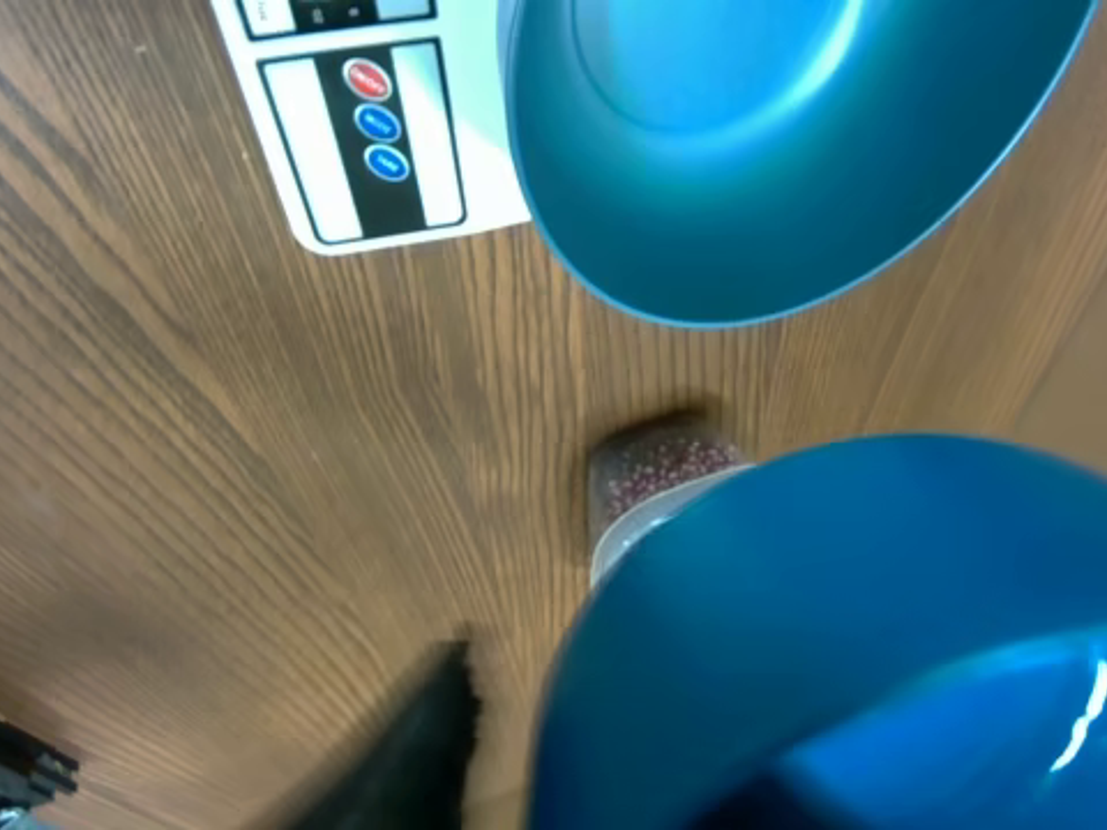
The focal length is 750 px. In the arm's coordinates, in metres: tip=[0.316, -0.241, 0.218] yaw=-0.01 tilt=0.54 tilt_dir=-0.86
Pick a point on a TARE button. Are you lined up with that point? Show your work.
TARE button: at (370, 81)
Going straight down, the gripper lands at: (318, 40)
Gap right in the image ≈ 0.012 m
Gap up in the image ≈ -0.015 m
Image right, in the arm's axes = (cos(yaw), sin(yaw)) = (cos(-0.01), sin(-0.01)) = (1.000, -0.010)
Image up, in the arm's axes = (-sin(yaw), cos(yaw)) = (0.010, 1.000)
Move = gap right × image right + gap up × image up = 0.012 × (1.000, -0.010) + (-0.015) × (0.010, 1.000) = (0.012, -0.015) m
New position = tip + move = (0.316, -0.241) + (0.012, -0.015) = (0.328, -0.256) m
Length of the move = √(0.012² + (-0.015)²) = 0.019 m
Lined up (within 0.02 m)? 0.019 < 0.02, so yes
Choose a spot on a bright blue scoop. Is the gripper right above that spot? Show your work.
Bright blue scoop: at (752, 137)
Going straight down, the gripper lands at: (318, 40)
Gap right in the image ≈ 0.138 m
Gap up in the image ≈ -0.042 m
Image right, in the arm's axes = (cos(yaw), sin(yaw)) = (cos(-0.01), sin(-0.01)) = (1.000, -0.010)
Image up, in the arm's axes = (-sin(yaw), cos(yaw)) = (0.010, 1.000)
Move = gap right × image right + gap up × image up = 0.138 × (1.000, -0.010) + (-0.042) × (0.010, 1.000) = (0.138, -0.043) m
New position = tip + move = (0.316, -0.241) + (0.138, -0.043) = (0.454, -0.284) m
Length of the move = √(0.138² + (-0.043)²) = 0.145 m
Lined up (within 0.02 m)? 0.145 ≥ 0.02, so no
